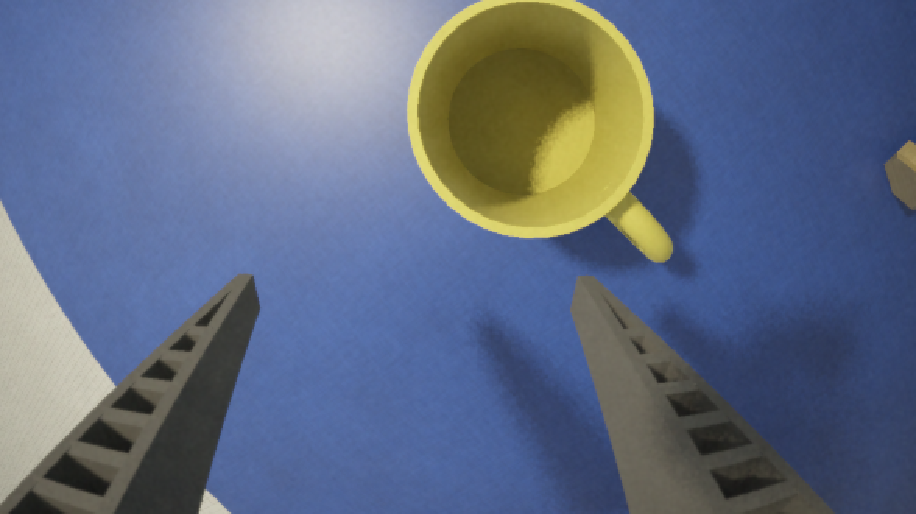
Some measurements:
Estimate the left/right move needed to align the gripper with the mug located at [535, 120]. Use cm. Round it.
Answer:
Right by 5 cm
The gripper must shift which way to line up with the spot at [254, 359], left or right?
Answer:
Left
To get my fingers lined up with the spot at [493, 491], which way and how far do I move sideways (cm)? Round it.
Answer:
Right by 4 cm
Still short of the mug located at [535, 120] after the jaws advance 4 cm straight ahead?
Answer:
Yes
